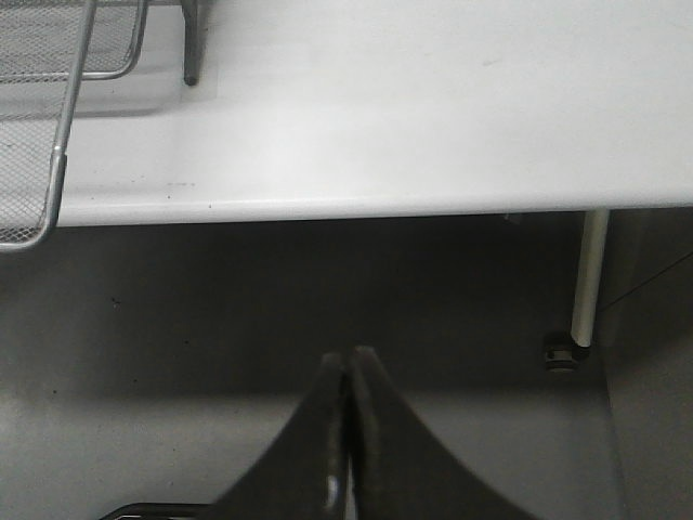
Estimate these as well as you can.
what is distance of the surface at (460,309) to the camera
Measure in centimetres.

Maybe 116.7 cm.

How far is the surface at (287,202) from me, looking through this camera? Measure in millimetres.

It's about 414 mm away.

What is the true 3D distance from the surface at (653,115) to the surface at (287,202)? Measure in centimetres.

It's about 29.9 cm.

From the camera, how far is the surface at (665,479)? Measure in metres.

The surface at (665,479) sits about 0.844 m away.

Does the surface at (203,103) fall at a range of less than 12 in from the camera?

no

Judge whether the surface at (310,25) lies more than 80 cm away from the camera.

no

